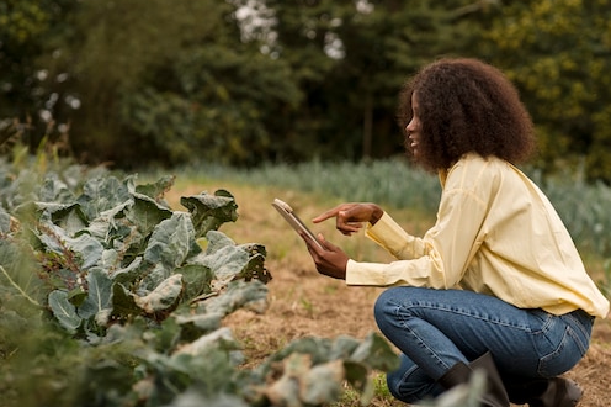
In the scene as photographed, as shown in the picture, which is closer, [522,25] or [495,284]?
[495,284]

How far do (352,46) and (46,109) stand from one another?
7041 millimetres

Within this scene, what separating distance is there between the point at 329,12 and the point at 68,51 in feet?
19.1

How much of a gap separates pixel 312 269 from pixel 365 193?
2.82m

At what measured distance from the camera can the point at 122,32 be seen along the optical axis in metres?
15.9

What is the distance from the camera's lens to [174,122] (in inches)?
651

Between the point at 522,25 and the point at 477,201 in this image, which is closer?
the point at 477,201

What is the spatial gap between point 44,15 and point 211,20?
3409mm

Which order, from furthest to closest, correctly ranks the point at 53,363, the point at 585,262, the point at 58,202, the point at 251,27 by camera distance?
the point at 251,27
the point at 585,262
the point at 58,202
the point at 53,363

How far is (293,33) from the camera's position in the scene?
65.9ft

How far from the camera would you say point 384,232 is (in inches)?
110

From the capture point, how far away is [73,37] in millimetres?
15812

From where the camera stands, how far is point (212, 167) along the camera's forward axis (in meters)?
12.6

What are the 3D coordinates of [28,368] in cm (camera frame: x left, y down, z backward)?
(48, 29, -156)

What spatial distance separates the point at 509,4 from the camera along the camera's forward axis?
2095 cm

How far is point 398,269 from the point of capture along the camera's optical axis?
2.47m

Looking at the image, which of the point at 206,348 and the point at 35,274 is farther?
the point at 35,274

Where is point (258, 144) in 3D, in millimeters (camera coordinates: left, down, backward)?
(1006, -1240, -19098)

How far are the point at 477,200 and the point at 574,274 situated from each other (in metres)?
0.38

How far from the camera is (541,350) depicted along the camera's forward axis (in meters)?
2.53

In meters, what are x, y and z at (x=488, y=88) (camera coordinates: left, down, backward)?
(-0.53, -0.34, -2.64)

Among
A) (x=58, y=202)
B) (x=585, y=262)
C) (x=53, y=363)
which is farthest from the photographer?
(x=585, y=262)

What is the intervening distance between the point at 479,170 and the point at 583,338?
59cm
